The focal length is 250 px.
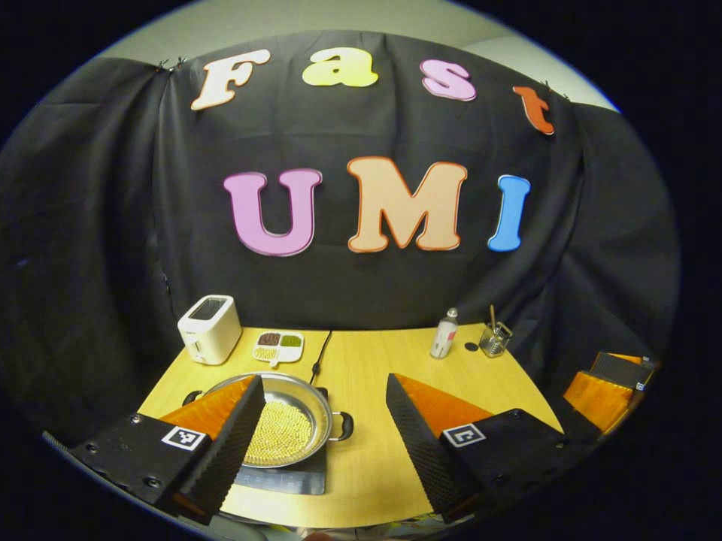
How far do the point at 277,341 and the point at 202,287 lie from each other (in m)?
0.30

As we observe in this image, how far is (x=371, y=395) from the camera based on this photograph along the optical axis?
470mm

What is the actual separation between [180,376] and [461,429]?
644 mm

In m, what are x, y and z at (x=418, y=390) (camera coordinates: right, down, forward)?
(0.034, 0.072, 0.112)

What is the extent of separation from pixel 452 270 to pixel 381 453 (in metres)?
0.53

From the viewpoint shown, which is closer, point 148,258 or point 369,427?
point 369,427

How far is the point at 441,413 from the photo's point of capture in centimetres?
8.5

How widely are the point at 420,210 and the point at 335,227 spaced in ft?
0.70

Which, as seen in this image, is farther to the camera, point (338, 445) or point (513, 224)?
point (513, 224)

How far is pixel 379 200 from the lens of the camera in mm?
544

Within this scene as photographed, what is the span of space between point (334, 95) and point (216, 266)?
24.13 inches

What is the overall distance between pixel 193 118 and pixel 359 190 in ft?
1.73

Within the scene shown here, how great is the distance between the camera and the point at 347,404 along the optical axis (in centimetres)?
44.1

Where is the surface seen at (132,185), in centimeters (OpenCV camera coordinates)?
(-70.4, -32.2, 45.2)

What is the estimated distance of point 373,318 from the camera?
2.305 feet

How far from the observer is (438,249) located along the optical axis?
1.970 ft

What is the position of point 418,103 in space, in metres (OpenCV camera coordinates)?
(0.159, -0.447, 0.427)

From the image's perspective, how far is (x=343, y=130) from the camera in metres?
0.47

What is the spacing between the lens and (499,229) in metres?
0.58

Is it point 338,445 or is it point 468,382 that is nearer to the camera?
point 338,445

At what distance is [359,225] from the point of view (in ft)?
1.88
